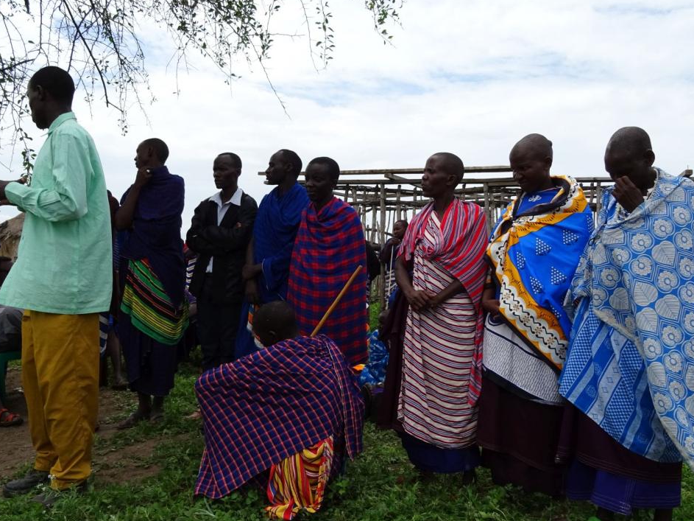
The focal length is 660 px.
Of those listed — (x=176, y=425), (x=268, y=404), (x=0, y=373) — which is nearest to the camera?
(x=268, y=404)

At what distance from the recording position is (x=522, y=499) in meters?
3.41

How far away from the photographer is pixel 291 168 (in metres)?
4.58

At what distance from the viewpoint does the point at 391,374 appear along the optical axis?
3808 mm

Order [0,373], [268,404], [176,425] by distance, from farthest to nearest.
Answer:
[0,373], [176,425], [268,404]

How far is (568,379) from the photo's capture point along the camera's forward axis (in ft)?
9.83

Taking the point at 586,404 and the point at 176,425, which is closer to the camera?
the point at 586,404

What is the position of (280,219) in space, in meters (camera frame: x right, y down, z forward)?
(-0.45, -0.28, 4.48)

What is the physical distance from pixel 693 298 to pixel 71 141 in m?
2.98

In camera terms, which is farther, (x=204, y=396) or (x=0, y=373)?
(x=0, y=373)

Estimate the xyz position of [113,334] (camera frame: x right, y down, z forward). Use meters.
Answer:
(-2.26, 0.72, 6.36)

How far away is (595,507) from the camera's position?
323 centimetres

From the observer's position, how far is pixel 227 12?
5.84 m

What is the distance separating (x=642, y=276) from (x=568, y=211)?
0.62 m

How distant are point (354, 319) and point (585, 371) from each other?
5.36 feet

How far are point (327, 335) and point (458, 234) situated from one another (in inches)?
42.2

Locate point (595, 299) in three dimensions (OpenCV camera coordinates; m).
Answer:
(1.11, 0.18, 2.99)

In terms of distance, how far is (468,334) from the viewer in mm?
3551

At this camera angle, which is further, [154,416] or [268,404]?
[154,416]

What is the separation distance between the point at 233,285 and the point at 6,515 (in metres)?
2.13

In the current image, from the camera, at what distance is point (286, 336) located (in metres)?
3.49

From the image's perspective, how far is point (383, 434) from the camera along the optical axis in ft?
15.9

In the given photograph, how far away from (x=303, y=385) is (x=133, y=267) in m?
2.02
